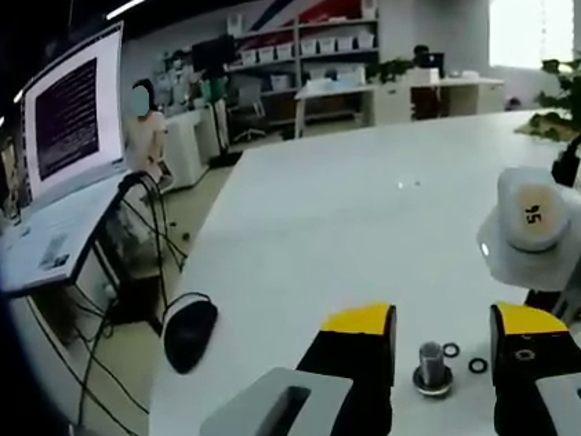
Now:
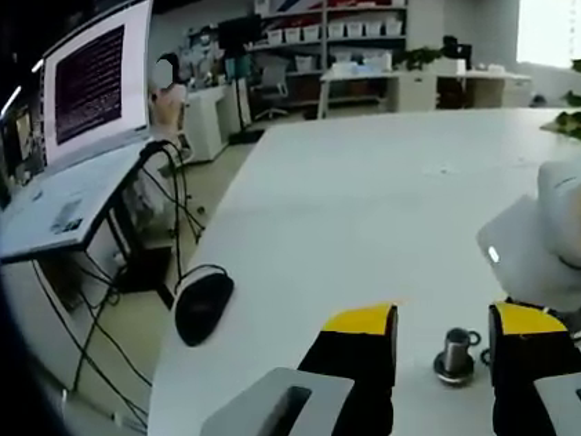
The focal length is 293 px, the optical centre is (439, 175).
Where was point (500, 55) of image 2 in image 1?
[473, 61]
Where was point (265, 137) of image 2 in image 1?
[243, 159]
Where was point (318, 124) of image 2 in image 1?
[295, 143]
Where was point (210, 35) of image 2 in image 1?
[183, 59]
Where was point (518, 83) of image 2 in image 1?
[492, 88]
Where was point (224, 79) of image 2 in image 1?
[200, 102]
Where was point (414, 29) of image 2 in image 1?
[386, 41]
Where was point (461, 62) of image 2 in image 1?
[434, 71]
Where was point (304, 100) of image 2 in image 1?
[281, 119]
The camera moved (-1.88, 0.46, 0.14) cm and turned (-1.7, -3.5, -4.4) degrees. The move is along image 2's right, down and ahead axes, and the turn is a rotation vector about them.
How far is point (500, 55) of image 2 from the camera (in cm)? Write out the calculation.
Same point in image 1: (473, 61)
Lens distortion: too large to triangulate
Depth ≈ 474.3 cm
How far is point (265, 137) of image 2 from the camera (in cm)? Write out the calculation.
Same point in image 1: (243, 159)
Lens distortion: too large to triangulate
Depth ≈ 85.2 cm
